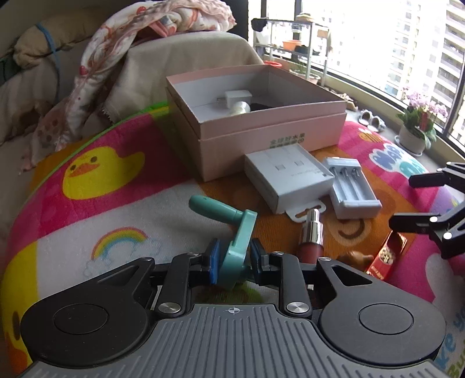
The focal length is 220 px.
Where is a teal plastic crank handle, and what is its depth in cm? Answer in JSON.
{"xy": [205, 206], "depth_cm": 16.8}
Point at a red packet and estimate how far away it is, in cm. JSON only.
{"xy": [385, 261], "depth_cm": 13.8}
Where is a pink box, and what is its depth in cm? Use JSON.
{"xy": [305, 114], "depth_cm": 21.9}
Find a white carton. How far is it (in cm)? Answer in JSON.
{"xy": [286, 175], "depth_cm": 19.3}
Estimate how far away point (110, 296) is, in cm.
6.0
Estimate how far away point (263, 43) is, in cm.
219.3
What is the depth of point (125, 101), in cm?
32.7
